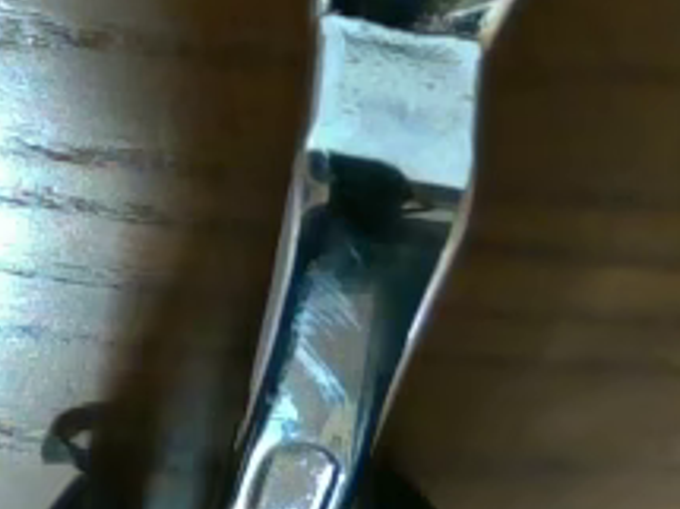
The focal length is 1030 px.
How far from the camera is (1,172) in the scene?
77 mm

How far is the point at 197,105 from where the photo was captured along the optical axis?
0.245 feet

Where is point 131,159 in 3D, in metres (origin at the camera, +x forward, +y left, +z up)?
(0.077, 0.016, 0.007)

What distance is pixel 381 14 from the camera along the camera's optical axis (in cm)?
6.8

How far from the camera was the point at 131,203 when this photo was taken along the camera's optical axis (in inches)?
3.11

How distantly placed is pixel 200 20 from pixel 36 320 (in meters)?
0.031

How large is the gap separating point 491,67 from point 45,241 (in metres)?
0.037

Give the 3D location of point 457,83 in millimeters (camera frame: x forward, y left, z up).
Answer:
(71, -8, 12)

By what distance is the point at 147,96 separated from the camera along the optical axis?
0.074m

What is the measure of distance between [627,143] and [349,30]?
2.4cm

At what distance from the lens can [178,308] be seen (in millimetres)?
85

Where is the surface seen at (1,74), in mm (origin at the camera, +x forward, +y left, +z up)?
(73, 25, 13)

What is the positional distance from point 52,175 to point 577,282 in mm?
43

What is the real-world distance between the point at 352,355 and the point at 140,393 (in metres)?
0.021

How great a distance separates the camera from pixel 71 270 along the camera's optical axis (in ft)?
0.270

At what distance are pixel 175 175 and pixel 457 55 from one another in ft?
0.076

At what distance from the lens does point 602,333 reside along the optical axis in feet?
0.289

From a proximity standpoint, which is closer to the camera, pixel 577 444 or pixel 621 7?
pixel 621 7

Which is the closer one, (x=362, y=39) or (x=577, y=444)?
(x=362, y=39)

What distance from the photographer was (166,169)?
0.078m
